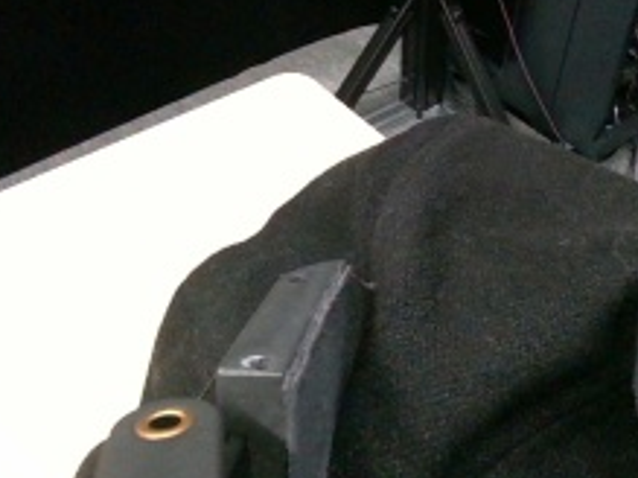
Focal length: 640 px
### Need the closer of the point at [587, 91] and the point at [377, 307] to the camera.
the point at [377, 307]

### How far does the point at [560, 7] lie from the point of view of this shot? Roughly is fine.
1.3 m

### Estimate the real-world distance between the point at [123, 18] and the point at [587, 91]. Roughly is fine.
0.9 m

### how far is the point at [560, 7] from the point at [441, 94] in real life
Roughly is fine.
0.4 m

### Can you measure the point at [453, 65] to the point at [377, 307]? Roughly is fine.
1.6 m

### Which is the closer of the two, the point at [453, 65] or the point at [71, 97]?
the point at [71, 97]

### Say whether the point at [123, 18] is located less than 3 m from the camera that shot this. Yes or no?
yes

### what depth is the point at [441, 94] at
Roughly is fine.
1.6 m

